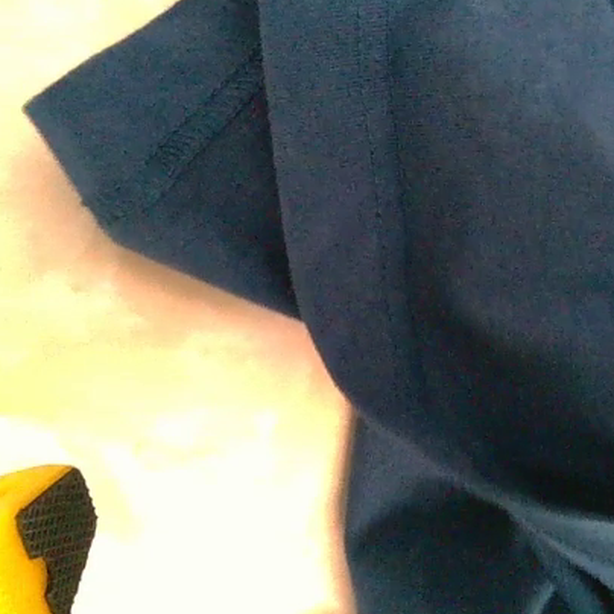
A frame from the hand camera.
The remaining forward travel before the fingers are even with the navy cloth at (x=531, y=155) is 1.4 in.
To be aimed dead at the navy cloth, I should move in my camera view up.
